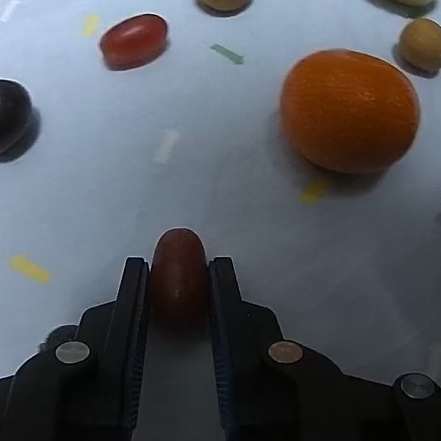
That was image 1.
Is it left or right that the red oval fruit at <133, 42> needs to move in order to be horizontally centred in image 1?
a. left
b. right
b. right
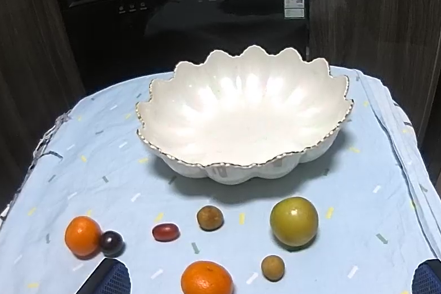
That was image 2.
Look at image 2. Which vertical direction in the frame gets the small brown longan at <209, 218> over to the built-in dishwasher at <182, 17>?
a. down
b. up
b. up
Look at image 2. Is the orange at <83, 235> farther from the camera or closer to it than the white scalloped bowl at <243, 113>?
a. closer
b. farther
a. closer
